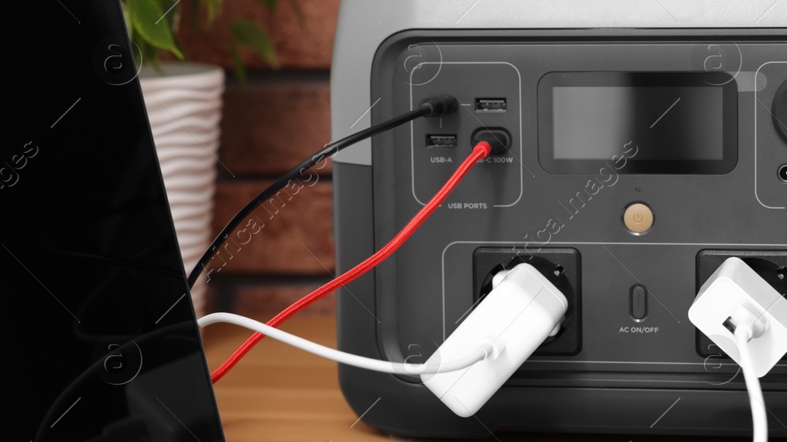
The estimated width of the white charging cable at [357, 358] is 0.004 metres.
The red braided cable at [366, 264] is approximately 0.003 metres in width.
